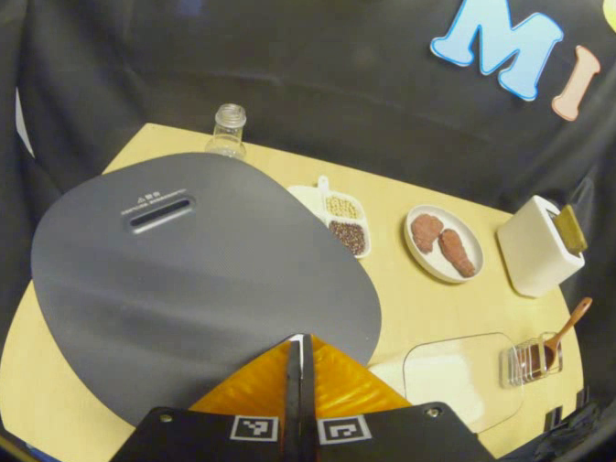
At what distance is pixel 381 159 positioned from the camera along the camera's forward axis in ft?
2.336

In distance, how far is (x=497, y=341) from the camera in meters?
0.464

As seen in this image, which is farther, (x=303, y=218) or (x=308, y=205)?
(x=308, y=205)

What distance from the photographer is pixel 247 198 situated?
229 mm

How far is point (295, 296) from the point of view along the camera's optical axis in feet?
0.615

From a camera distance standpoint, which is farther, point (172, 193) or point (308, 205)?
point (308, 205)

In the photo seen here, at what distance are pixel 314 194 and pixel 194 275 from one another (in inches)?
17.23

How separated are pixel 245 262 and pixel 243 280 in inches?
0.62

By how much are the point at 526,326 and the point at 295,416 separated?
2.271 feet

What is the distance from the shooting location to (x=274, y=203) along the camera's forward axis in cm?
23.4

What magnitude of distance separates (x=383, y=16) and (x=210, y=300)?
24.70 inches

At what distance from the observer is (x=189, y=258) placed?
0.182 meters

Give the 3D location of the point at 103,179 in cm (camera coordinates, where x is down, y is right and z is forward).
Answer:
(-4.4, -16.9, 19.6)

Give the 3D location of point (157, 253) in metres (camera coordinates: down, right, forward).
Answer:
(0.019, -0.100, 0.177)

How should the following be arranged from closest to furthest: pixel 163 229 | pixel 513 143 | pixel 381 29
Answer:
pixel 163 229 → pixel 381 29 → pixel 513 143

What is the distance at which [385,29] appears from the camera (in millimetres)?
445

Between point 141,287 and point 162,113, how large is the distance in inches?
23.44

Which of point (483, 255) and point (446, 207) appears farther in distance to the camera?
point (446, 207)

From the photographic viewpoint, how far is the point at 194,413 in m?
0.080

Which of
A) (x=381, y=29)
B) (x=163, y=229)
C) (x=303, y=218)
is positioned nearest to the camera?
(x=163, y=229)

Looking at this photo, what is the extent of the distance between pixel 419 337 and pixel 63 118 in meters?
1.001

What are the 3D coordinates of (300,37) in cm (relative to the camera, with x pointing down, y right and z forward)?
(-43.2, -1.3, 46.1)

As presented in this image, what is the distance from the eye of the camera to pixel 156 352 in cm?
13.8
